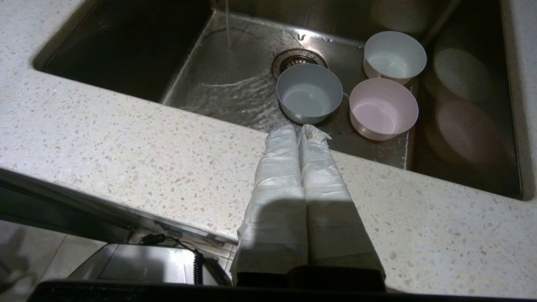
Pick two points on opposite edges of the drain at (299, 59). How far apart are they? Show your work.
True size ≈ 11.0 cm
Endpoints: (271, 66), (320, 55)
Size in the image = √((320 − 271)² + (66 − 55)²) = 50 px
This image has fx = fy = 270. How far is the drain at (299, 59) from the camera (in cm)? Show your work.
Distance from the camera = focal length × true size ÷ size in the image = 270 × 11.0 ÷ 50 = 59.4 cm
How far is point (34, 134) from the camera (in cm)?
23.9
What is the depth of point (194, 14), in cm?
55.9
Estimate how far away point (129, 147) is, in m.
0.236
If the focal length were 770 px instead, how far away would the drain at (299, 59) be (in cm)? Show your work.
Distance from the camera = focal length × true size ÷ size in the image = 770 × 11.0 ÷ 50 = 169.4 cm
